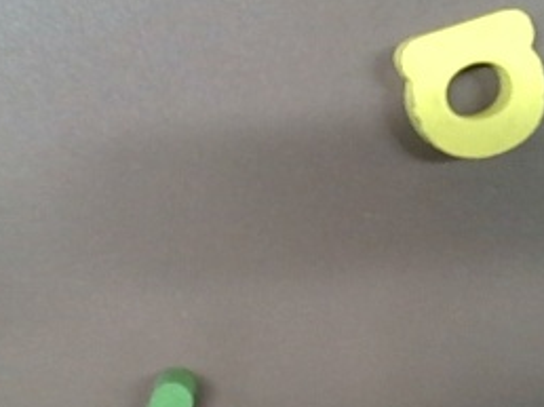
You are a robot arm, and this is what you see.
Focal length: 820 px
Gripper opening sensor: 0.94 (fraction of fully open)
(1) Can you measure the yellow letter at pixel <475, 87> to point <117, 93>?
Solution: 7.0 cm
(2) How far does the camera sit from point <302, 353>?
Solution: 17.0 cm
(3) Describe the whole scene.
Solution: A mostly empty, grey-brown surface fills the view, with a soft shadow across it. A chunky yellow piece with a hole through it sits at the upper right, and the rounded end of a green object pokes in at the bottom edge.
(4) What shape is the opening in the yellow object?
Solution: Round
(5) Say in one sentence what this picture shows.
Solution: A yellow piece with a round hole and part of a green object lie on a plain grey-brown surface.
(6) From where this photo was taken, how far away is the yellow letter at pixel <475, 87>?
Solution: 16.0 cm
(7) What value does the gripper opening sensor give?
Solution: 0.94 of fully open
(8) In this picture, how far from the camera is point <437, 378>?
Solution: 17.1 cm
